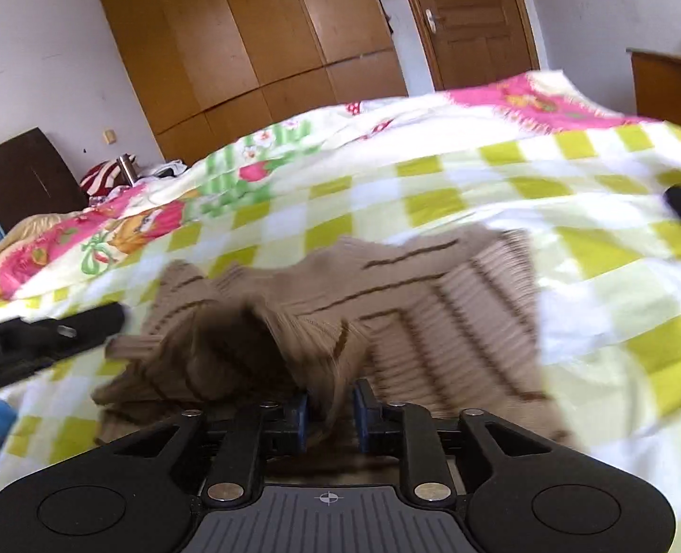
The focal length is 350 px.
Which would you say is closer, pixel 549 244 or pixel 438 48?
pixel 549 244

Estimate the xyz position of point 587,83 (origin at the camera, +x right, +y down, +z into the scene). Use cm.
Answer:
(160.5, -129.5, 162.4)

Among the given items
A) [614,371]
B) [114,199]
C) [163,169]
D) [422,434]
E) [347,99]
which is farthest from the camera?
[347,99]

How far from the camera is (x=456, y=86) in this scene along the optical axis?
7.484ft

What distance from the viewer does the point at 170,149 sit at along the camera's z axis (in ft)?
7.047

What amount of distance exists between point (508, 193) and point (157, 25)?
245.2 cm

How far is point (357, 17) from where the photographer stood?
1658 mm

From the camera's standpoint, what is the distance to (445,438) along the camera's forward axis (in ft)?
0.266

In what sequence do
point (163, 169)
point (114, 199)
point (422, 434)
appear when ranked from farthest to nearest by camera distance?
point (163, 169) → point (114, 199) → point (422, 434)

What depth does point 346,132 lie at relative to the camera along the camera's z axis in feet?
2.407

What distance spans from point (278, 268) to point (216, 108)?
2.107m

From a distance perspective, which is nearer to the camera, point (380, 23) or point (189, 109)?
point (380, 23)

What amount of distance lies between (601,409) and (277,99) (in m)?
2.227

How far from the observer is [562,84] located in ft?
2.481

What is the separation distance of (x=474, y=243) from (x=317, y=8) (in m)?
2.086

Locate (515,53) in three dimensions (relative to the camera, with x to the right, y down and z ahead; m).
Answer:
(1.333, -1.733, 2.064)

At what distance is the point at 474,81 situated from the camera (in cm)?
224.2

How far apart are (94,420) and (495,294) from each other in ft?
1.088

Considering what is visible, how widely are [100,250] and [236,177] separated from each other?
321 millimetres

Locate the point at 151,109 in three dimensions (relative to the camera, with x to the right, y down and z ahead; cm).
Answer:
(-127.4, -117.5, 198.2)

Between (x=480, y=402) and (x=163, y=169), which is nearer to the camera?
(x=480, y=402)

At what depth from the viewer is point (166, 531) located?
0.039 metres

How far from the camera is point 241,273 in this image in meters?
0.337
